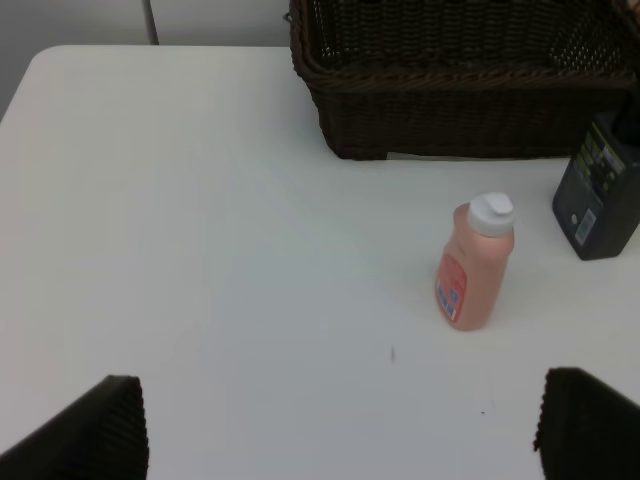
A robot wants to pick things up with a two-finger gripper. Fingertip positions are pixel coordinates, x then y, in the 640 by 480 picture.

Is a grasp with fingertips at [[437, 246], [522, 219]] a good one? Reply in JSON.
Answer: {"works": true}

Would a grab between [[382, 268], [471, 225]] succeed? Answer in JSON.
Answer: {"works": false, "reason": "finger_hits_object"}

